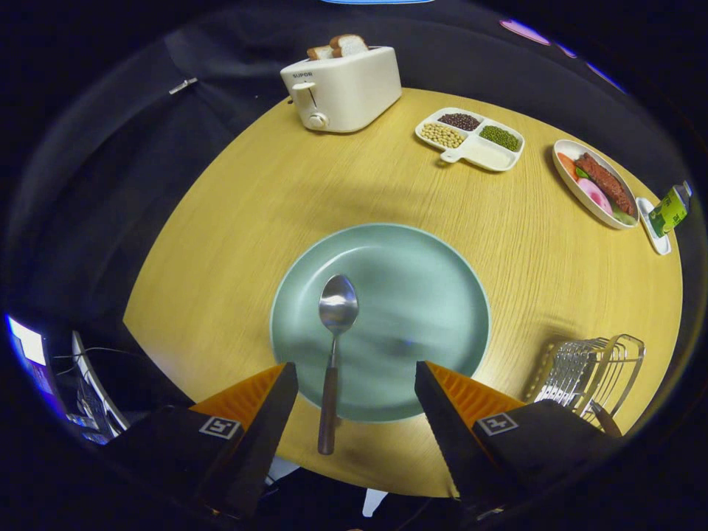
So how much further back is the round wooden table at (x=263, y=199) than the metal spoon at (x=333, y=346), then in cm? Number only. Answer: 10.6
So how much further back is the spot at pixel (x=250, y=128) than the spot at pixel (x=196, y=330), then in cm? Number only. Answer: 19.1
So how much further back is the spot at pixel (x=417, y=145) than the round green plate at (x=418, y=295), then in cm? Number only. Answer: 9.7
So how much further back is the spot at pixel (x=260, y=254) than the spot at pixel (x=431, y=366), then in cm? Number only. Answer: 14.5
